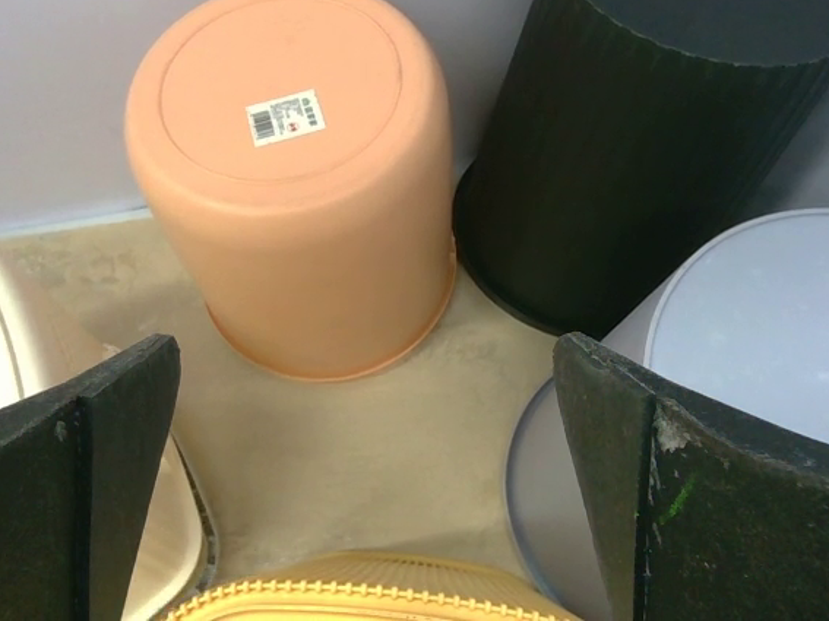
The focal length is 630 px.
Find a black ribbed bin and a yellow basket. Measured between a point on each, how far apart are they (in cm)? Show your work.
Black ribbed bin: pixel (698, 22), depth ≈ 34.5 cm
Yellow basket: pixel (348, 585), depth ≈ 21.3 cm
Difference in the image plane ≈ 30.9 cm
Depth difference = 34.5 − 21.3 = 13.2 cm
Total distance = √(difference in the image plane² + depth difference²) = √(30.9² + 13.2²) = 33.6 cm
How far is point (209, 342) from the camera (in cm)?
57.9
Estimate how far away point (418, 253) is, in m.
0.444
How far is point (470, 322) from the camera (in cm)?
57.3
